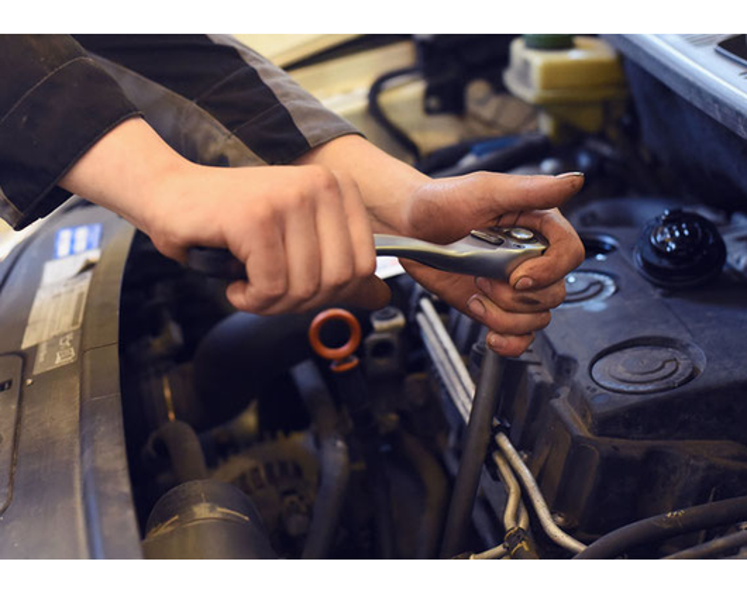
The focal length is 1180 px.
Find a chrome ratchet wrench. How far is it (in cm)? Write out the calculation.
Position in the image: (439, 257)
Opposite edges: (188, 262), (548, 245)
Span in pixels = sqrt((548 - 188)^2 + (262 - 245)^2) = 360 px
True span ≈ 25.0 cm
Distance = focal length * true span / span in pixels = 1180 * 25.0 / 360 = 81.9 cm
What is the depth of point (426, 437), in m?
1.125
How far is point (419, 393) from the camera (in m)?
1.100
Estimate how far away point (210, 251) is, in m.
0.728
